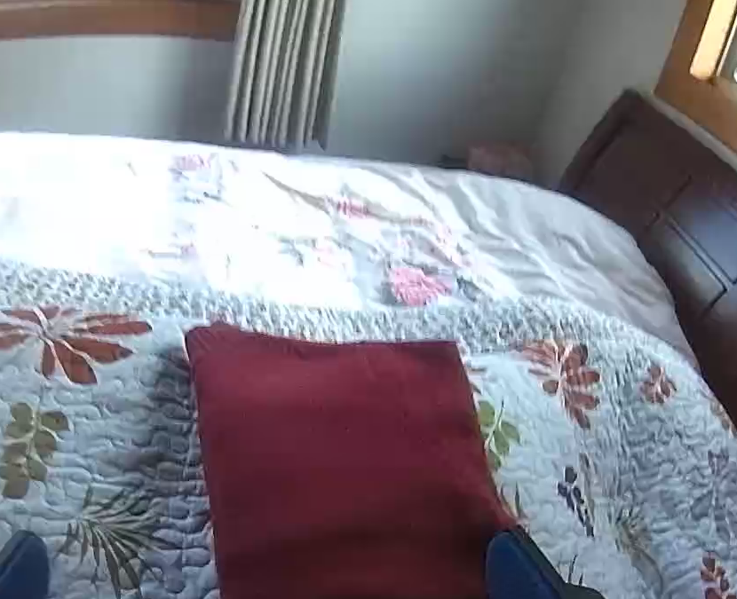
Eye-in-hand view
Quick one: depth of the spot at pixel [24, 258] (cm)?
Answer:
100.0 cm
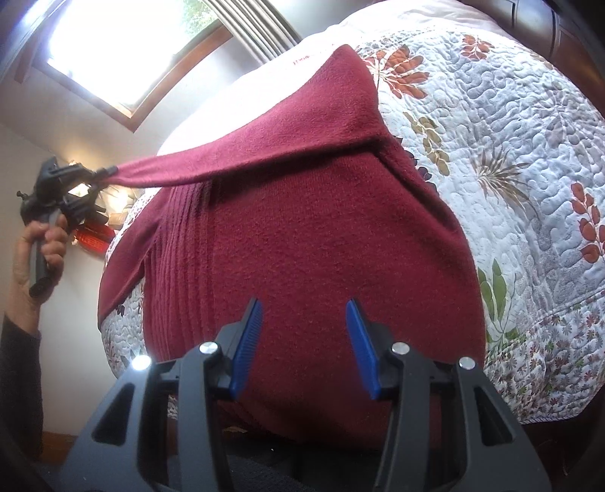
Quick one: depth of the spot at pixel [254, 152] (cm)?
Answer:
25.6 cm
